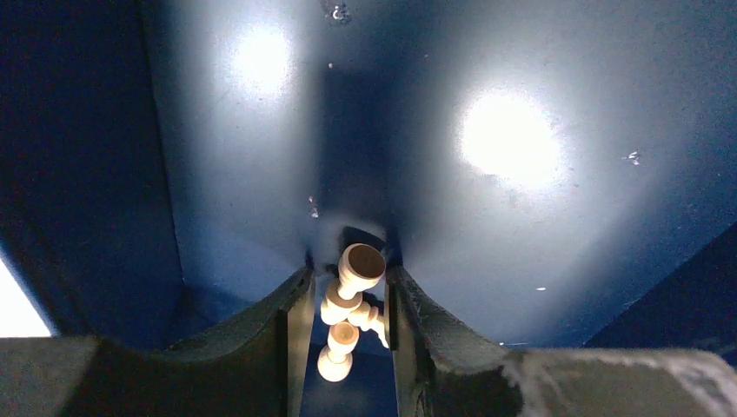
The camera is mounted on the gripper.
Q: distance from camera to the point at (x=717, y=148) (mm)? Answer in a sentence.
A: The distance from the camera to the point at (x=717, y=148) is 104 mm.
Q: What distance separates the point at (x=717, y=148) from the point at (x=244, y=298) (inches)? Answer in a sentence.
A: As the crow flies, the point at (x=717, y=148) to the point at (x=244, y=298) is 7.0 in.
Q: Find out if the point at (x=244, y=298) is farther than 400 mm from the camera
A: no
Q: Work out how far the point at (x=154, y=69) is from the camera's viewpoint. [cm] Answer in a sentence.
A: The camera sees the point at (x=154, y=69) at a depth of 9.8 cm.
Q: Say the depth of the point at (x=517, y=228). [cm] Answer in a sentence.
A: Seen from the camera, the point at (x=517, y=228) lies at a depth of 12.9 cm.
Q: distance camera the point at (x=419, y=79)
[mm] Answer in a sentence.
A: The point at (x=419, y=79) appears at a camera distance of 98 mm.
